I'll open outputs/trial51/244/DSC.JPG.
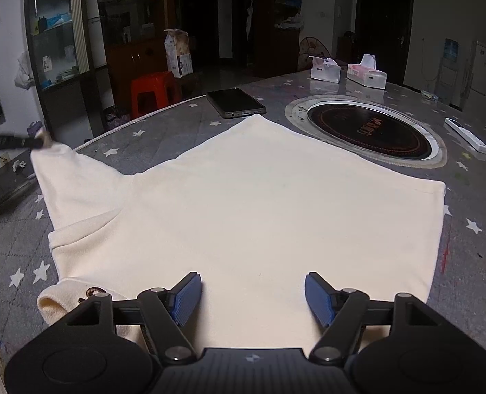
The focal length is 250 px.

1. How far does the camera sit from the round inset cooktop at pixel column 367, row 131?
38.9 cm
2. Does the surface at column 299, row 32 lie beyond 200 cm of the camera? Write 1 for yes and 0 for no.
1
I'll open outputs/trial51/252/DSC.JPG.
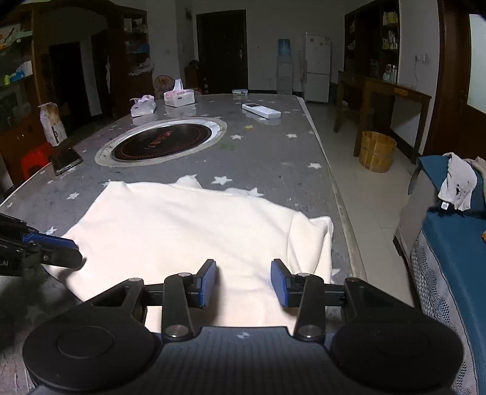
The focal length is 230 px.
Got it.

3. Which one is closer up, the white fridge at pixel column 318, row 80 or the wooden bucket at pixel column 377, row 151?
the wooden bucket
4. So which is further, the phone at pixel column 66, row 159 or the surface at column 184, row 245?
the phone at pixel column 66, row 159
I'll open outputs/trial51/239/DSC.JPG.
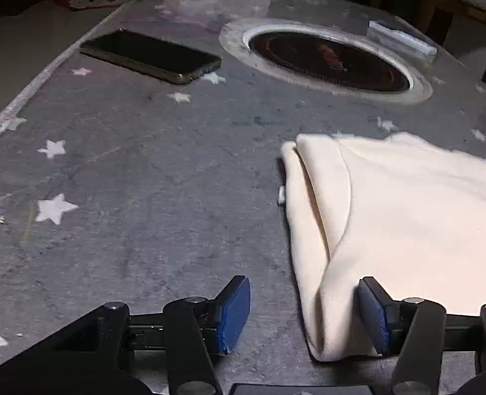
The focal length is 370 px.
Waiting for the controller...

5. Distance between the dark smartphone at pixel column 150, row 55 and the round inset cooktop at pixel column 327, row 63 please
24.1 cm
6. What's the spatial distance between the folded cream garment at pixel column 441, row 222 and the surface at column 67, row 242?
21.7 cm
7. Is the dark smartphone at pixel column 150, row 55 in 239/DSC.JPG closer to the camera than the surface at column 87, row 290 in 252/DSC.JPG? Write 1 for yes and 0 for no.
0
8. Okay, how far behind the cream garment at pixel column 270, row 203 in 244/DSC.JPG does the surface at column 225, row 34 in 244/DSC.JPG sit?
402.7 cm
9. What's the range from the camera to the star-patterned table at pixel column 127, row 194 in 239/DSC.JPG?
22.0 cm
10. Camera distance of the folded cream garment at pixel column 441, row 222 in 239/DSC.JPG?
20.2 cm
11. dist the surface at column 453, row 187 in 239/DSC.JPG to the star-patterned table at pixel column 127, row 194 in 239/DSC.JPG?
21.8 cm
